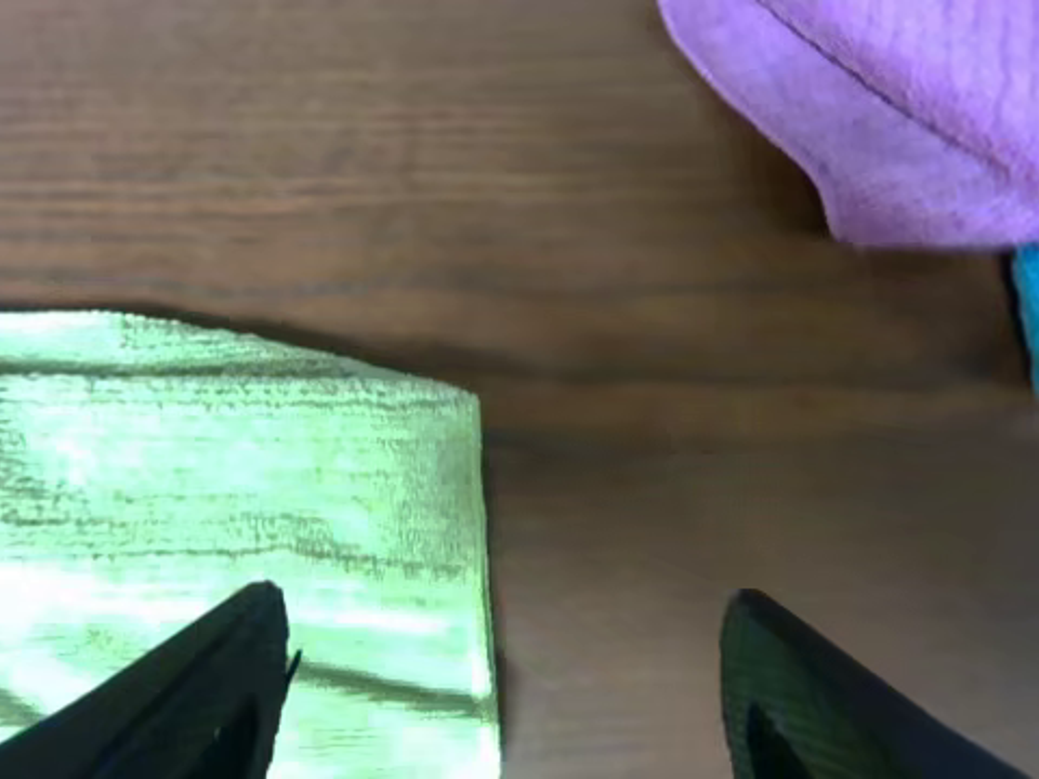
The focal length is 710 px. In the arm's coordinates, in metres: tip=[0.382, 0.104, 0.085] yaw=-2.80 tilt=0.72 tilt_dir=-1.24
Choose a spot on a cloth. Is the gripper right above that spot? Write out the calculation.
Cloth: pixel (89, 466)
Where the gripper would land: (497, 620)
Error right in the image ≈ -0.110 m
Error up in the image ≈ 0.038 m
Image right, in the arm's axes = (cos(yaw), sin(yaw)) = (cos(-2.80), sin(-2.80)) = (-0.942, -0.335)
Image up, in the arm's axes = (-sin(yaw), cos(yaw)) = (0.335, -0.942)
Move = error right × image right + error up × image up = -0.110 × (-0.942, -0.335) + 0.038 × (0.335, -0.942) = (0.116, 0.001) m
New position = tip + move = (0.382, 0.104) + (0.116, 0.001) = (0.498, 0.105) m
Length of the move = √(0.116² + 0.001²) = 0.116 m
Lined up (within 0.02 m)? 0.116 ≥ 0.02, so no
